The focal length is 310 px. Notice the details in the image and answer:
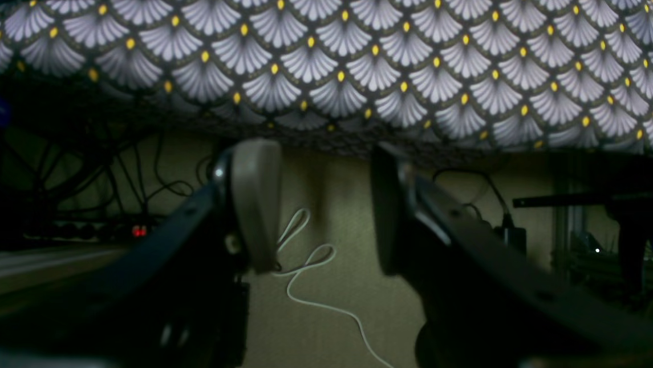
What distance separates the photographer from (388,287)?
36.65 inches

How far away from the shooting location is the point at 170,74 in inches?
6.84

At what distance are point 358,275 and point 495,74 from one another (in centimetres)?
80.2

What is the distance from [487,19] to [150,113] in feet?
0.738

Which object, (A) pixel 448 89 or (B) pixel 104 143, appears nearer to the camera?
(A) pixel 448 89

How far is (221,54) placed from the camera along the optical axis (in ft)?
0.584

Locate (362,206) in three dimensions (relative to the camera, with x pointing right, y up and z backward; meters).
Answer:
(0.108, -0.069, -0.944)

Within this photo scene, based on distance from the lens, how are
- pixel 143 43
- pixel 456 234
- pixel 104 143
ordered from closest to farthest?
pixel 456 234 < pixel 143 43 < pixel 104 143

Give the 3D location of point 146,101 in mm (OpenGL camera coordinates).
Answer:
(-107, 49, -185)

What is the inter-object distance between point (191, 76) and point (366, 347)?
3.046 feet

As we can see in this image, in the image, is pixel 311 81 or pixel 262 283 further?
pixel 262 283

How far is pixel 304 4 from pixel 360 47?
43 millimetres

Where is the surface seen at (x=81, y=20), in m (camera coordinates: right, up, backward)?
(-0.134, 0.089, -0.170)

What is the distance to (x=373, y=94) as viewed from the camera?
18.5cm

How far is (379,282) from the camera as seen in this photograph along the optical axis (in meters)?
0.930

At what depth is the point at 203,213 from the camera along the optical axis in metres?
0.080

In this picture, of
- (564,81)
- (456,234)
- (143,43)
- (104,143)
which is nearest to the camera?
(456,234)

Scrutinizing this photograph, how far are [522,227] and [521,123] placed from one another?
0.925 metres

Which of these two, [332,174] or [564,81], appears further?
[332,174]

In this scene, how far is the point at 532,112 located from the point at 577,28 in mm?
73

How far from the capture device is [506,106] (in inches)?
7.73

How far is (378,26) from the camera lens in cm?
19.2

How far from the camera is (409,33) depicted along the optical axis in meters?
0.193
